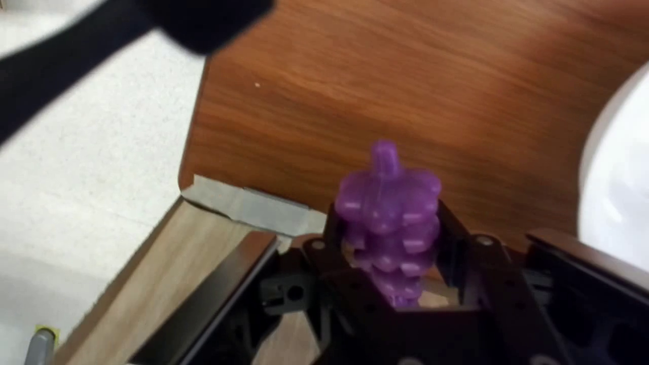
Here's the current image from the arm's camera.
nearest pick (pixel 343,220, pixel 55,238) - pixel 343,220
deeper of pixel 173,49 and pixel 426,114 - pixel 173,49
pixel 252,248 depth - 121 millimeters
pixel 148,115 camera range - 1001 millimeters
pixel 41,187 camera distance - 1088 millimeters
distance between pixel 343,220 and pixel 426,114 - 130 millimeters
